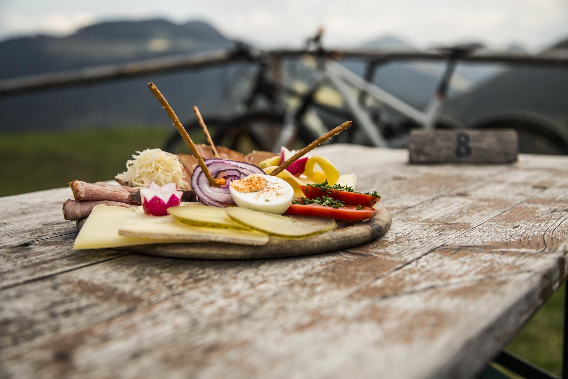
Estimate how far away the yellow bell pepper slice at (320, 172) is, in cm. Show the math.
Edges: (303, 173), (339, 173)
Actual size ≈ 3.7 cm
Apparent size = 339 − 303 = 36 px
Focal length ≈ 650 px
Distance = focal length × actual size / apparent size = 650 × 3.7 / 36 = 66.8 cm
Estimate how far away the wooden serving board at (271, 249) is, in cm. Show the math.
Edges: (119, 249), (386, 209)
Actual size ≈ 21.6 cm
Apparent size = √((386 − 119)² + (249 − 209)²) = 270 px
Distance = focal length × actual size / apparent size = 650 × 21.6 / 270 = 52.0 cm
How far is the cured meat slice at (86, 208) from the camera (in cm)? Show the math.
Edges: (63, 204), (139, 206)
Actual size ≈ 6.9 cm
Apparent size = √((139 − 63)² + (206 − 204)²) = 76 px
Distance = focal length × actual size / apparent size = 650 × 6.9 / 76 = 59.0 cm
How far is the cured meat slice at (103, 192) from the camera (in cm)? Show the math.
Edges: (69, 183), (136, 204)
Actual size ≈ 6.5 cm
Apparent size = √((136 − 69)² + (204 − 183)²) = 70 px
Distance = focal length × actual size / apparent size = 650 × 6.5 / 70 = 60.4 cm
